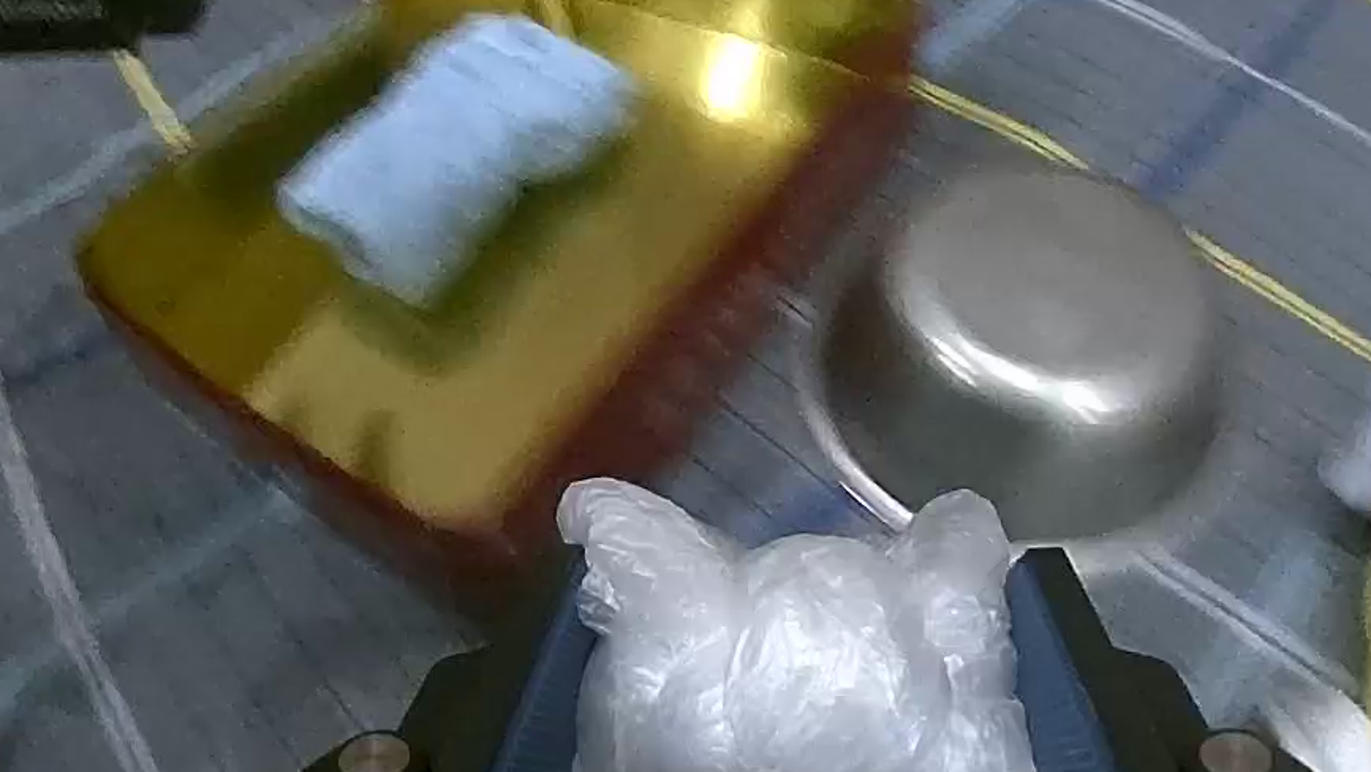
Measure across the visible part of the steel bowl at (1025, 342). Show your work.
Real size ≈ 10.8 cm
Opposite edges: (820, 318), (1225, 388)
Size in the image = √((1225 − 820)² + (388 − 318)²) = 411 px
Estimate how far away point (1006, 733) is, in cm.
10.3
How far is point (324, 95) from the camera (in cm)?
30.0
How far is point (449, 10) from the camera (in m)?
0.34
